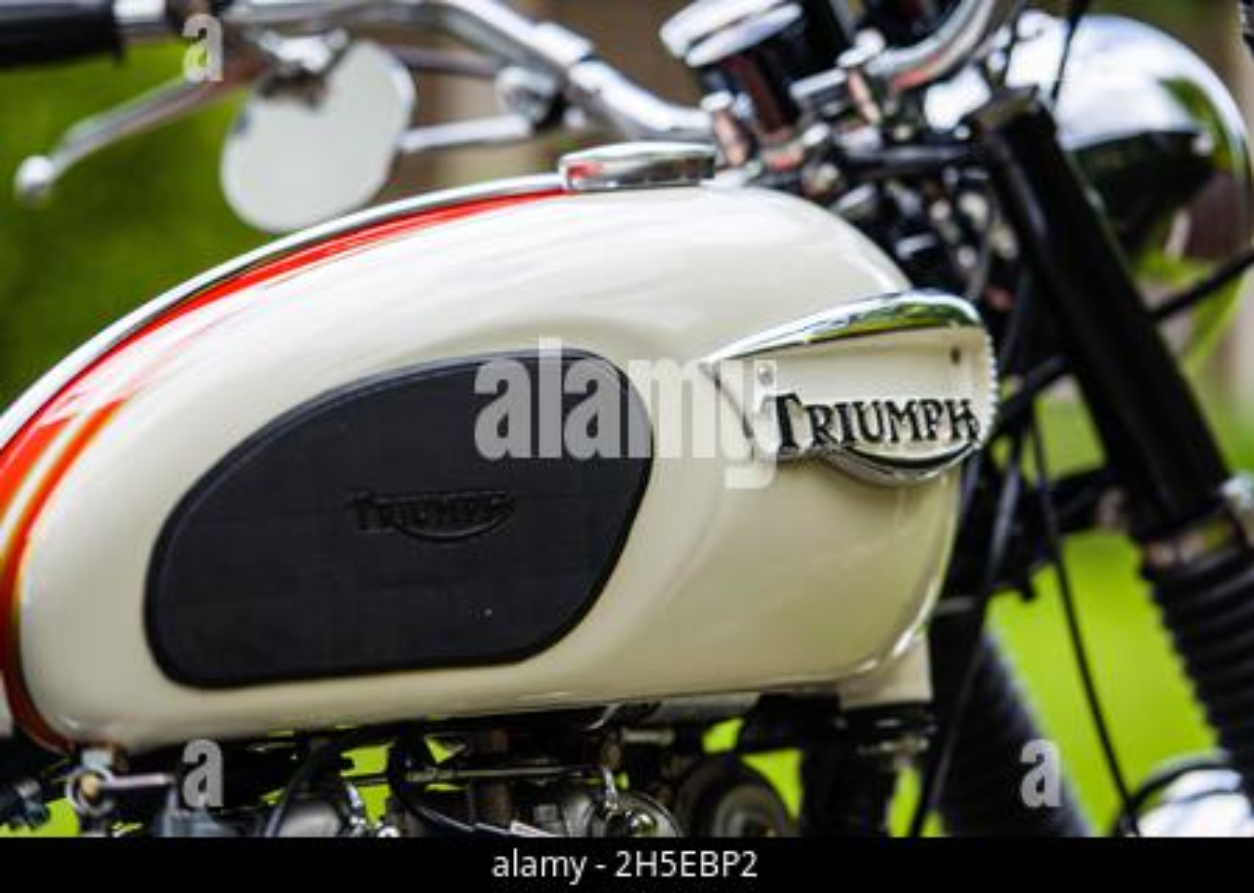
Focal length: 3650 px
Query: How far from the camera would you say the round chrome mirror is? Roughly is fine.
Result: 2.1 metres
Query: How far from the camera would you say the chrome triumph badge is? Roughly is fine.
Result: 1.7 metres
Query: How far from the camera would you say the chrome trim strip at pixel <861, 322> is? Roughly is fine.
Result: 1.7 metres
